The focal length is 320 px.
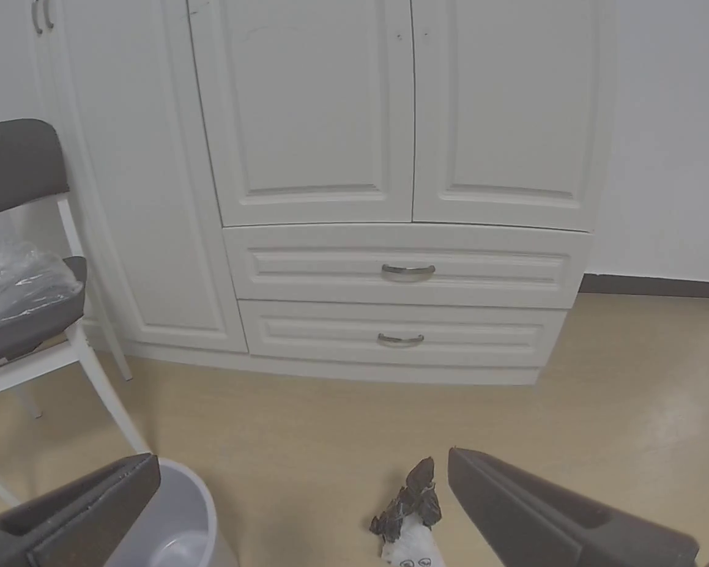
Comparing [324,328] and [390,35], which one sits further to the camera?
[324,328]

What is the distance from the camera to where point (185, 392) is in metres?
0.782

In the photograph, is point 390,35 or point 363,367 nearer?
point 390,35

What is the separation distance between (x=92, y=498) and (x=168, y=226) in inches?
28.85

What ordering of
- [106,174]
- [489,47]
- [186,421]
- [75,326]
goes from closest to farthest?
[75,326] < [489,47] < [106,174] < [186,421]

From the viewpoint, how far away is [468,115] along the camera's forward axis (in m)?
0.525

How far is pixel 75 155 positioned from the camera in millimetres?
558

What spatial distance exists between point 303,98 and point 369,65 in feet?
0.421

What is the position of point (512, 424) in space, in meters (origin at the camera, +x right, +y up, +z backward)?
(0.402, -0.339, -0.717)

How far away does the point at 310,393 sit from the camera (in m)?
0.809

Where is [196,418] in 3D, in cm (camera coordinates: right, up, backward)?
(-40.0, -34.9, -70.6)

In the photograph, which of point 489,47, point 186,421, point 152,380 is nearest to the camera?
point 489,47

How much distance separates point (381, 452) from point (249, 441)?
0.307 metres

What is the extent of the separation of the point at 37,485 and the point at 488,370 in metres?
1.194

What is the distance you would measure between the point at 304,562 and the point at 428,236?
2.140ft

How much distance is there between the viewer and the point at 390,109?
0.528 m

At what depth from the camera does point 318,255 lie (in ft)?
2.182

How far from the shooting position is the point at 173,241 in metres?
0.668

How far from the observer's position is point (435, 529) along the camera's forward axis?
1.639 ft

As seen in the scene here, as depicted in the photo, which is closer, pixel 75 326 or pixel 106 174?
pixel 75 326

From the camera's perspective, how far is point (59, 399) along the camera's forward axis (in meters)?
0.681

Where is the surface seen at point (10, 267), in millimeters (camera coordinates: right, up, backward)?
(-708, 45, -422)

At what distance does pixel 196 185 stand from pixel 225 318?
34.6cm
